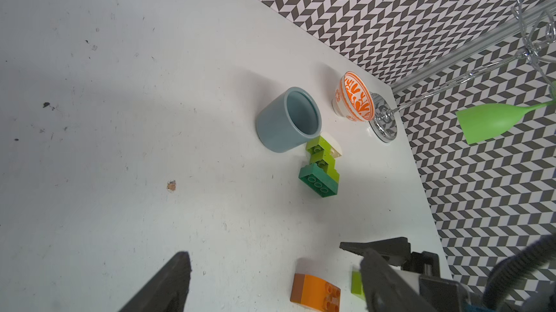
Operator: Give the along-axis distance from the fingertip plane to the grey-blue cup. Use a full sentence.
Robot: Along the tool axis, the grey-blue cup sits beyond the tool tip by 20.5 centimeters.
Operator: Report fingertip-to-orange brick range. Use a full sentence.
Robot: Distance from the claw tips to the orange brick is estimated at 23.7 centimeters.
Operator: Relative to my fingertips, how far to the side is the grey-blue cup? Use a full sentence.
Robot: Relative to the jaws, the side-to-side position of the grey-blue cup is 3.2 centimeters to the right.
